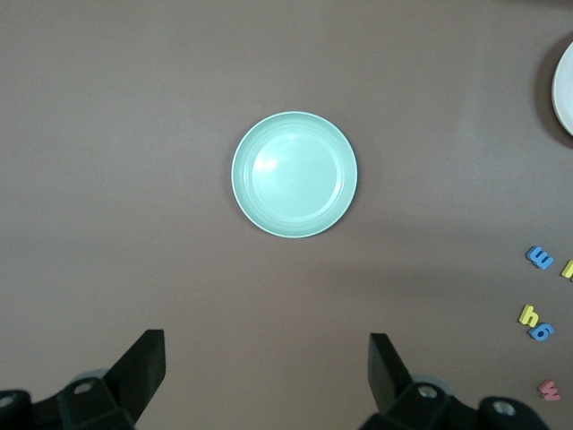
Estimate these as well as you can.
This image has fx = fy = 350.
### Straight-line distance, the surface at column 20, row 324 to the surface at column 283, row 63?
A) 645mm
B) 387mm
A

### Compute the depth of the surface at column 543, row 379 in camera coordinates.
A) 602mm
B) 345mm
A

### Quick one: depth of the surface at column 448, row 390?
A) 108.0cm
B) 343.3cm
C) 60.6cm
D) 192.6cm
C

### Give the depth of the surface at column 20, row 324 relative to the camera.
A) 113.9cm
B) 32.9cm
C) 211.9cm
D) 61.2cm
D

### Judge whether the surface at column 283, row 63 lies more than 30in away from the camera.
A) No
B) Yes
A

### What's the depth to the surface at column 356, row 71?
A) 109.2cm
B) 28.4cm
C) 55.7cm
C

